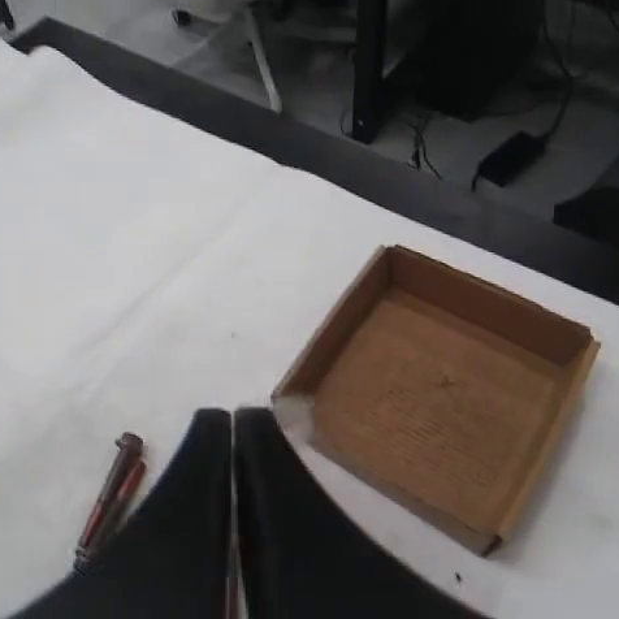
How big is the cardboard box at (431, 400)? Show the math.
Real span ≈ 16.3 cm
Opposite edges: (377, 486), (503, 290)
Apparent span = √((503 - 377)² + (486 - 290)²) = 233 px
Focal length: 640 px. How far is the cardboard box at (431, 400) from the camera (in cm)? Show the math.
Distance = focal length · real span / apparent span = 640 · 16.3 / 233 = 44.8 cm
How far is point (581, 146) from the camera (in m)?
1.566
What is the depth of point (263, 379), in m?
0.471
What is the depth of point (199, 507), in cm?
8.2
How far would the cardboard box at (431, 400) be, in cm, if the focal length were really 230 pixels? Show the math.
Distance = focal length · real span / apparent span = 230 · 16.3 / 233 = 16.1 cm
